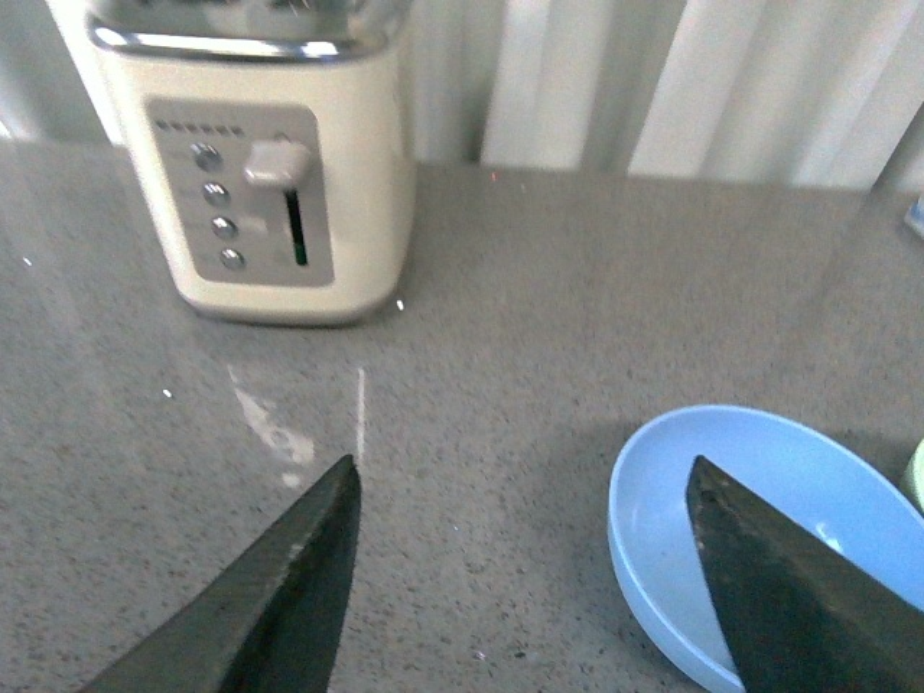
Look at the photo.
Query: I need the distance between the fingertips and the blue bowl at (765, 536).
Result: ~1.6 inches
